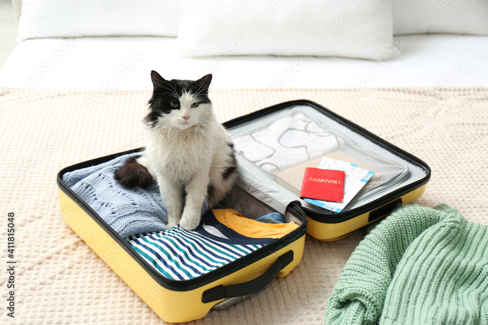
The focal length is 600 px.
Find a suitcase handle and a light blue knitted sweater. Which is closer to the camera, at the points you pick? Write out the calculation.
Suitcase handle: pixel (248, 284), depth: about 112.6 cm
Light blue knitted sweater: pixel (119, 198), depth: about 128.9 cm
Compare the depths: 112.6 < 128.9
Closer: suitcase handle
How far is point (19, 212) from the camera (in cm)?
134.7
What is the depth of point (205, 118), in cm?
124.5
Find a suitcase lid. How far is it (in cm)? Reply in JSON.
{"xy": [305, 146], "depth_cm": 152.5}
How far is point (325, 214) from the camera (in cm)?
127.5
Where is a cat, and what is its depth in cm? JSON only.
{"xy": [184, 151], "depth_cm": 124.3}
